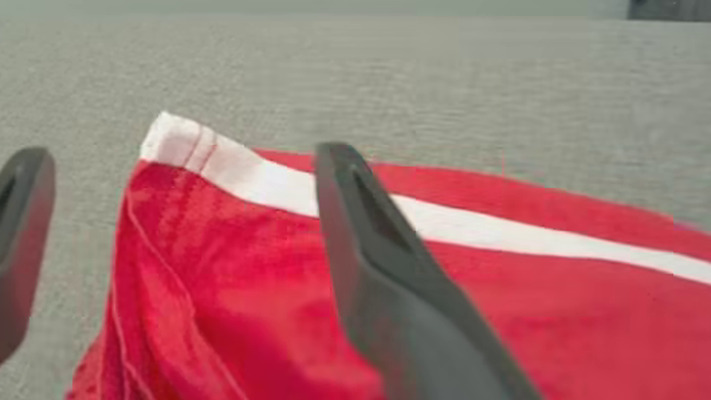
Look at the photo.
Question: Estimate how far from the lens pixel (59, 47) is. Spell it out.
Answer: thirty-eight centimetres

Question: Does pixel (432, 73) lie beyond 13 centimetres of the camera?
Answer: yes

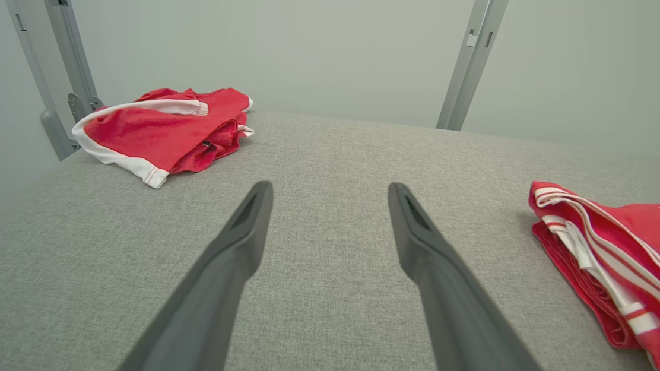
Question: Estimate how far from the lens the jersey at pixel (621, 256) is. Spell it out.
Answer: twenty-two centimetres

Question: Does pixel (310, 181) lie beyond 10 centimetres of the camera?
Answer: yes

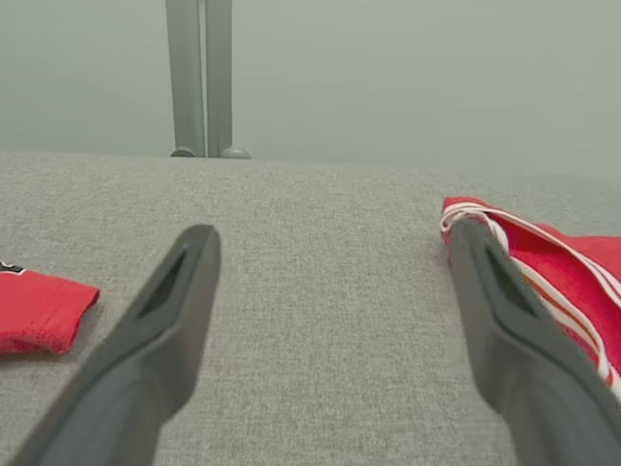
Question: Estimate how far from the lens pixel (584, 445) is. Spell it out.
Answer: seven centimetres

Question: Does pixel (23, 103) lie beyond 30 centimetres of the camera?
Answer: yes

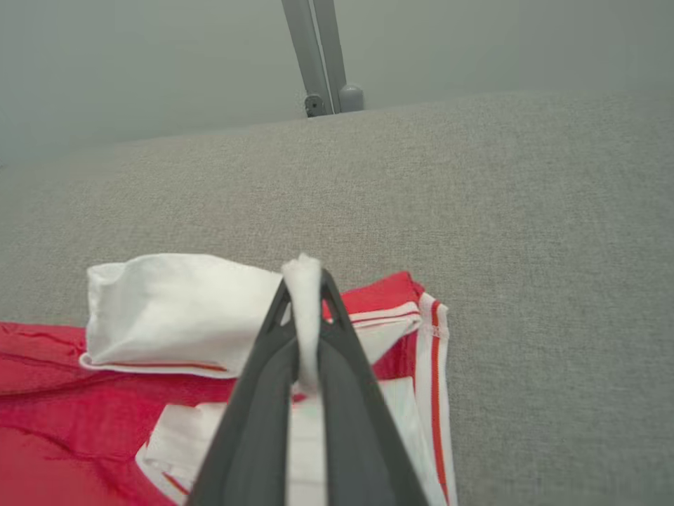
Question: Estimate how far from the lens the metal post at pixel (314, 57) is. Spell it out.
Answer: fifty-seven centimetres

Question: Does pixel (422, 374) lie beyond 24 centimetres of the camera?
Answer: no

